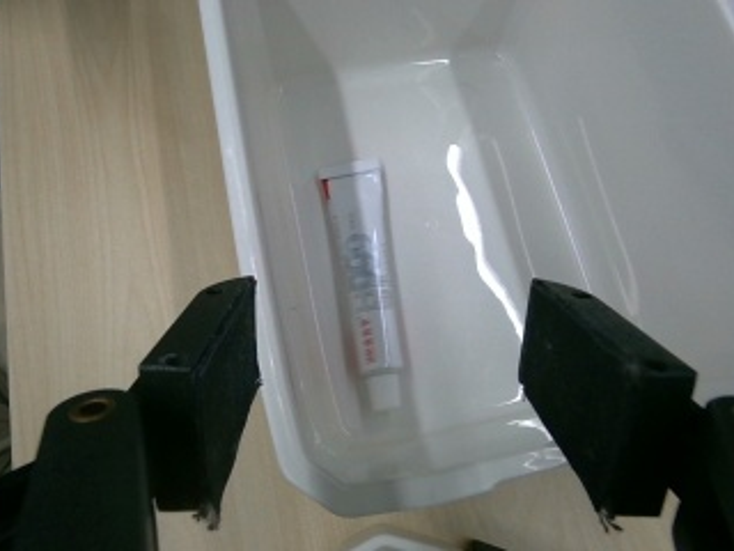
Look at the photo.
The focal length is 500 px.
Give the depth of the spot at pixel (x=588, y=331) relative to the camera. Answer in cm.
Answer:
8.0
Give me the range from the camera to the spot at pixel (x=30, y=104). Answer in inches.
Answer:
11.7
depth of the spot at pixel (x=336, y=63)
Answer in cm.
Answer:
29.9
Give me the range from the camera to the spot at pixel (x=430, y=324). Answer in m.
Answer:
0.271
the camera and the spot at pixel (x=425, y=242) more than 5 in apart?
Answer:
Yes
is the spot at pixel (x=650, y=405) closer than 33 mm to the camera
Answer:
No
